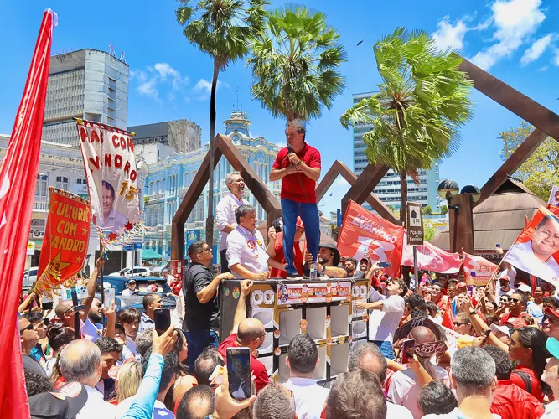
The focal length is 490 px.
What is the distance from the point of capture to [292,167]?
524cm

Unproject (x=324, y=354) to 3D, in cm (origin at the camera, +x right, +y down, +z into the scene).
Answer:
(45, 145, 494)

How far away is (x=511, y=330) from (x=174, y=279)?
13440 mm

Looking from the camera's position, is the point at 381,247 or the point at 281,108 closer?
the point at 381,247

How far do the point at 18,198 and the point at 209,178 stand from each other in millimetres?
15671

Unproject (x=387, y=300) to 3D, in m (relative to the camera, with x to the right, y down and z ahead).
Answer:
(1.28, 1.08, 5.89)

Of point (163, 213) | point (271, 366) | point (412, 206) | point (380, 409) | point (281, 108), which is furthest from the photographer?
point (163, 213)

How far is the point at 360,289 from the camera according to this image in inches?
221

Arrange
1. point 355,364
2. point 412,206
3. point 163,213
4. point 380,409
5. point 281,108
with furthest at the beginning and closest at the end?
point 163,213 → point 281,108 → point 412,206 → point 355,364 → point 380,409

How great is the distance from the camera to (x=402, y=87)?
45.8 ft

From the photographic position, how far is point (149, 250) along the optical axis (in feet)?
135

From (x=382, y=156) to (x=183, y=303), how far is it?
991 cm

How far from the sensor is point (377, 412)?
85.0 inches

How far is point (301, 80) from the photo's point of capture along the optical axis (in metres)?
17.1

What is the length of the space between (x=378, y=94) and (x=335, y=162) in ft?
13.0

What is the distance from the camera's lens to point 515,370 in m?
3.80

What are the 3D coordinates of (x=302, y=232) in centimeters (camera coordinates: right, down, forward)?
(27, 27, 577)

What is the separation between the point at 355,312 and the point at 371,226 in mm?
6049

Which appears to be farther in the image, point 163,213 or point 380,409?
point 163,213

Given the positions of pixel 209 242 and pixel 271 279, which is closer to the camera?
pixel 271 279

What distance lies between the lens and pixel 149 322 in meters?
6.08

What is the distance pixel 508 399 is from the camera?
3205mm

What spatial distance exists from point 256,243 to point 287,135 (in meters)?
1.23
